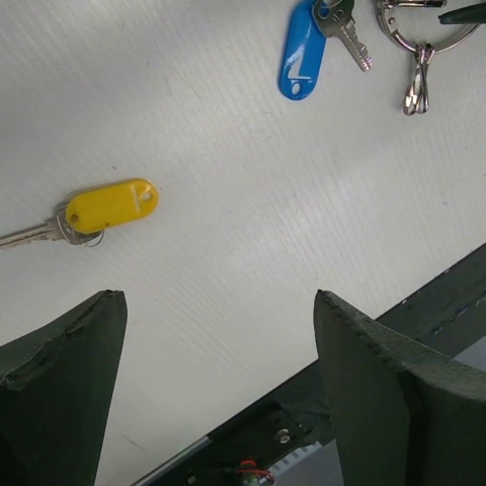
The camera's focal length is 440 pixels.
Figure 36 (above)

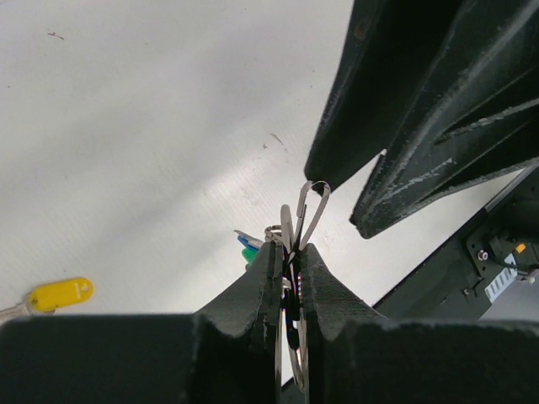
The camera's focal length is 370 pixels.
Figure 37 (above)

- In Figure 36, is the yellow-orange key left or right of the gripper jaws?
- left
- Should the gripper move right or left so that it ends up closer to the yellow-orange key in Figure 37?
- left
